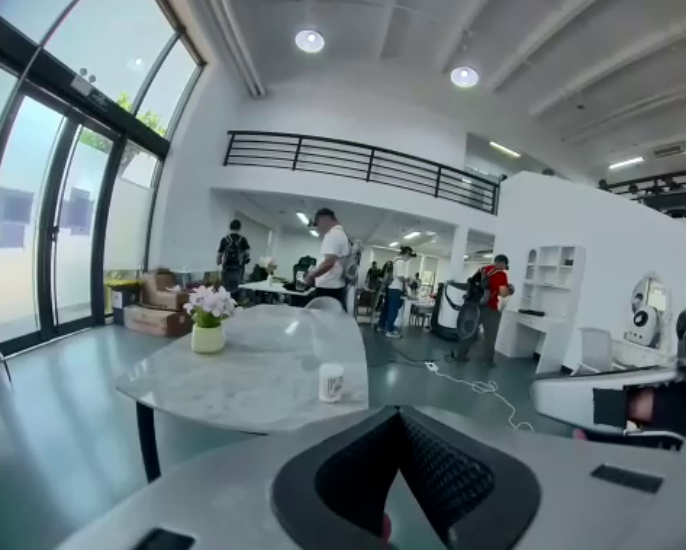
### Need to know the nearer one: the spot at 416,138 or the spot at 327,244.
the spot at 327,244

### what depth is the spot at 212,161 at
4.03 m

### Please compute the straight-line distance between the spot at 212,161 and the spot at 453,135.
5.16 m

